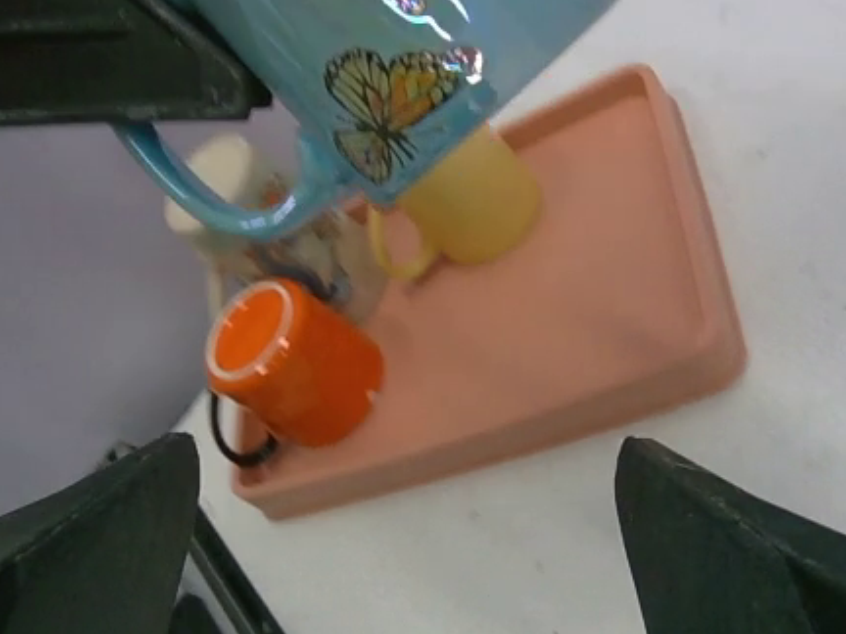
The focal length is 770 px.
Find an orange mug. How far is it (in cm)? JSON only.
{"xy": [284, 355], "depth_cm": 46.0}
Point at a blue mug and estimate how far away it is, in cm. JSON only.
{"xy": [394, 12], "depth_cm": 17.5}
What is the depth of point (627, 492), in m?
0.146
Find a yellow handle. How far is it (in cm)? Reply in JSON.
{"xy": [412, 271], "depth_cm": 53.1}
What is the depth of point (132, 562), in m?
0.115
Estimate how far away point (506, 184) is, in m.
0.491
